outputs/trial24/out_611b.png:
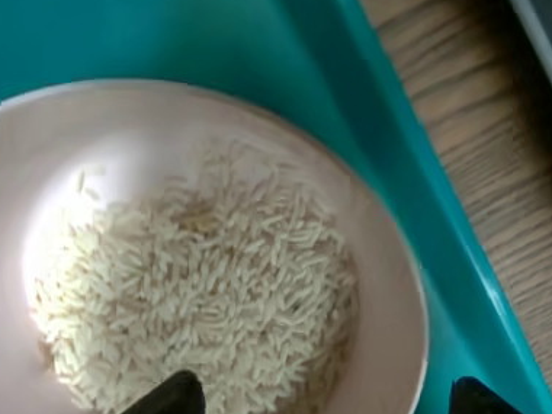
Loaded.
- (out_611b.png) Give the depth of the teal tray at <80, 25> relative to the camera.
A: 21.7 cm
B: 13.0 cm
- B: 13.0 cm
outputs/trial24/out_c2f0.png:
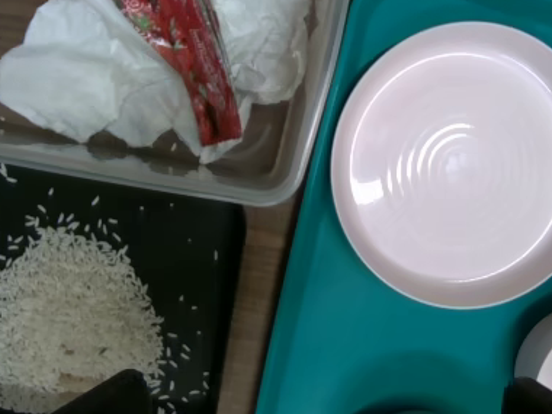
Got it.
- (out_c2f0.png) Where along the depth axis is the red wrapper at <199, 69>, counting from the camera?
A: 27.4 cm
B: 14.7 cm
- A: 27.4 cm
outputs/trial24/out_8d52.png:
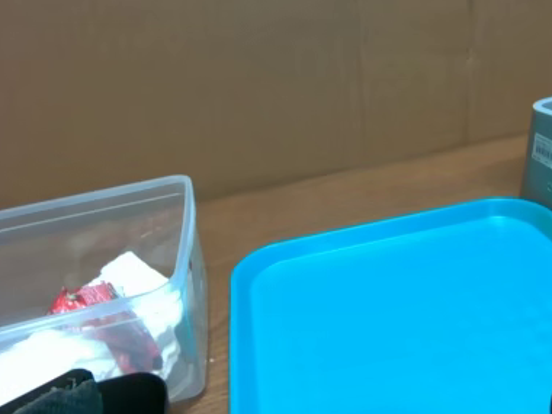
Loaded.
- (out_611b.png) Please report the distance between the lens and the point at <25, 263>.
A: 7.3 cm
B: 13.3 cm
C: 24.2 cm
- B: 13.3 cm
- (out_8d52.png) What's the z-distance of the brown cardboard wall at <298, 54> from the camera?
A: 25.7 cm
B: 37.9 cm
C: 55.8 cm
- C: 55.8 cm
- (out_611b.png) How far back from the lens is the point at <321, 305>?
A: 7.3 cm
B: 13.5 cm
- B: 13.5 cm
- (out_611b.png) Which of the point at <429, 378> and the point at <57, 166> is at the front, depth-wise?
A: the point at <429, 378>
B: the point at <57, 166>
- B: the point at <57, 166>
